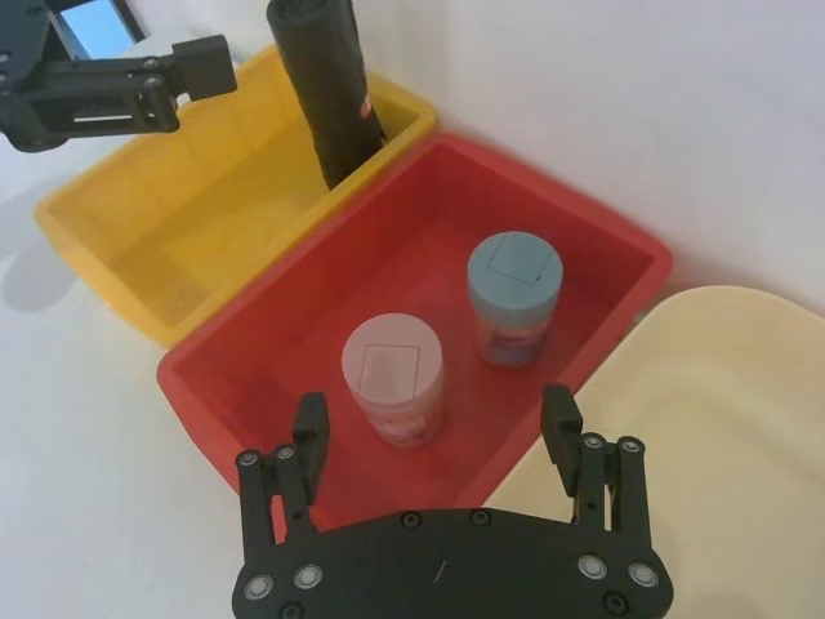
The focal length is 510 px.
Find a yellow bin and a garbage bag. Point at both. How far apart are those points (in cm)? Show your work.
Yellow bin: at (178, 218), depth: about 42.0 cm
Garbage bag: at (316, 31), depth: about 27.2 cm
Offset in the image plane: about 16.2 cm
Depth offset = 42.0 - 27.2 = 14.8 cm
Distance = sqrt(offset in the image plane^2 + depth offset^2) = sqrt(16.2^2 + 14.8^2) = 21.9 cm
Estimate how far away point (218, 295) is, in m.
0.293
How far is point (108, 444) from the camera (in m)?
0.331
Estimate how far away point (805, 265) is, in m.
0.240
